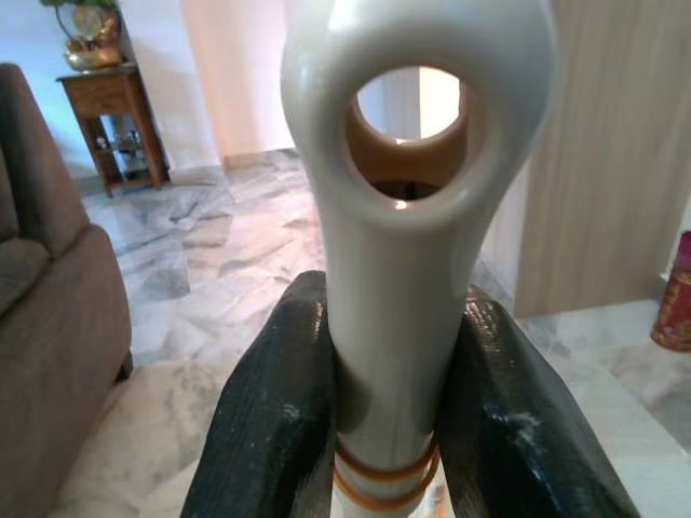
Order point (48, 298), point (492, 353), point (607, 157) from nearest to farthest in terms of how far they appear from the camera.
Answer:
point (492, 353) < point (48, 298) < point (607, 157)

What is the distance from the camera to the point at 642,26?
89.4 cm

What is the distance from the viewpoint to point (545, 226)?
1.092m

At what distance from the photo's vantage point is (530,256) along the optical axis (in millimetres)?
1129

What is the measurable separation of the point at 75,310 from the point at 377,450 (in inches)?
38.49

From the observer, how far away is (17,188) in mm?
824

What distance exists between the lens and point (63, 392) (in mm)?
839

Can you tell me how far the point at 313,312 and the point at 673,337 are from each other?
126.4 cm

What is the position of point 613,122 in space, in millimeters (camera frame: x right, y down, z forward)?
(589, -306, 982)

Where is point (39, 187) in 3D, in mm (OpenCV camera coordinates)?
(-605, -140, 850)

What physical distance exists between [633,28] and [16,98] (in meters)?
1.222

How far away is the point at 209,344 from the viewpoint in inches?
49.34

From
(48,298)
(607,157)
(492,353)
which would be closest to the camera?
(492,353)

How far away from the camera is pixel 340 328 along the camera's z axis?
2.58 inches

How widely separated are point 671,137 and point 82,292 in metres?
1.344

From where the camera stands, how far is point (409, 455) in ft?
0.265

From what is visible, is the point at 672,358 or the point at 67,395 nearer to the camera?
the point at 67,395

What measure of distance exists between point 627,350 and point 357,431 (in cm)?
122.5

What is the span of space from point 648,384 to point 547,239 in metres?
0.393

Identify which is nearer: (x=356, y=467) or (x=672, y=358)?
(x=356, y=467)

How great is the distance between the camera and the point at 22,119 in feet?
2.746

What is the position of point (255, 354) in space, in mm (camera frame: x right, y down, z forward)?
(-16, 16, 72)

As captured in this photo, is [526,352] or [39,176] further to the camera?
[39,176]
